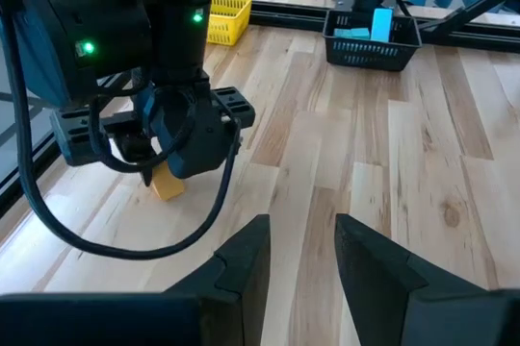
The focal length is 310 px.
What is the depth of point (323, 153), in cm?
39.5
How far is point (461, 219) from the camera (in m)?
0.333
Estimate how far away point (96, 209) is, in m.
0.333
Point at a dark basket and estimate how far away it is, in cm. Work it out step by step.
Position in the image: (351, 52)
Opposite edges: (325, 36), (419, 45)
Size in the image = √((419 − 325)² + (45 − 36)²) = 94 px
Physical size ≈ 14.7 cm
Distance from the camera = focal length × physical size ÷ size in the image = 310 × 14.7 ÷ 94 = 48.5 cm
